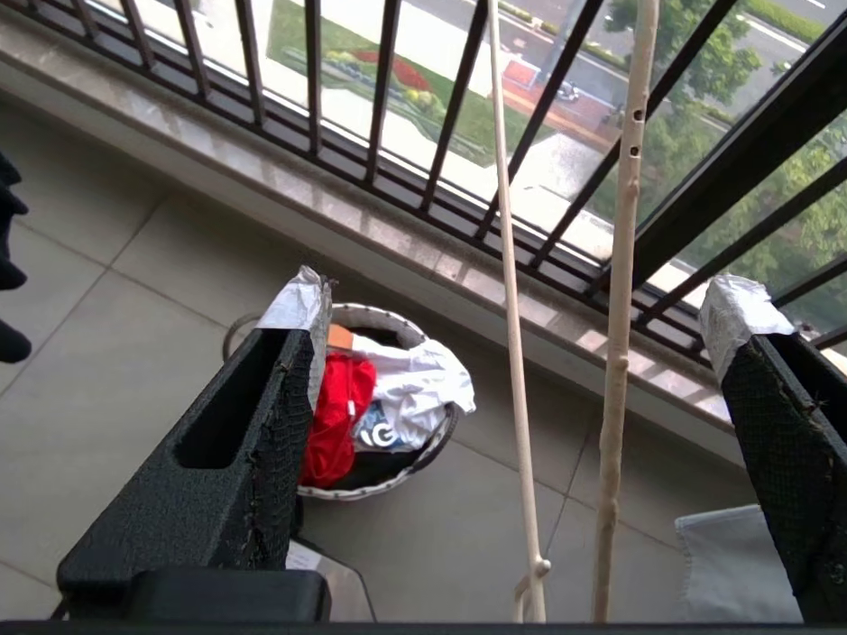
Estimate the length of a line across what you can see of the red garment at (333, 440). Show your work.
Actual size ≈ 21.7 cm
Edges: (323, 487), (353, 357)
Size in pixels = sqrt((353 - 323)^2 + (487 - 357)^2) = 133 px
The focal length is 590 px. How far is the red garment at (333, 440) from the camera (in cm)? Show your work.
Distance = focal length * actual size / size in pixels = 590 * 21.7 / 133 = 96.3 cm
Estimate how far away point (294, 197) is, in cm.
119.3
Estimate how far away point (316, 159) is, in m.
1.167
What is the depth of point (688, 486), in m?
1.414
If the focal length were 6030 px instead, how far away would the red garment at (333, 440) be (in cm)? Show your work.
Distance = focal length * actual size / size in pixels = 6030 * 21.7 / 133 = 983.8 cm
